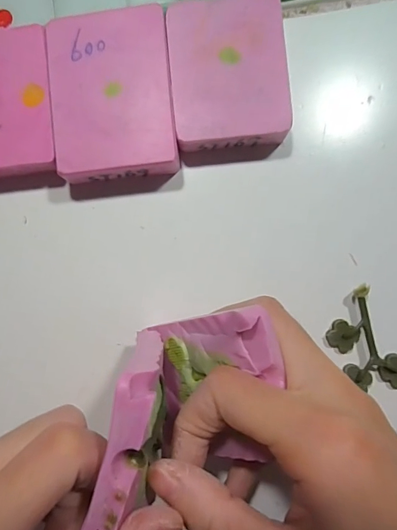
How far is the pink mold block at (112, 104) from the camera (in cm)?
18.6
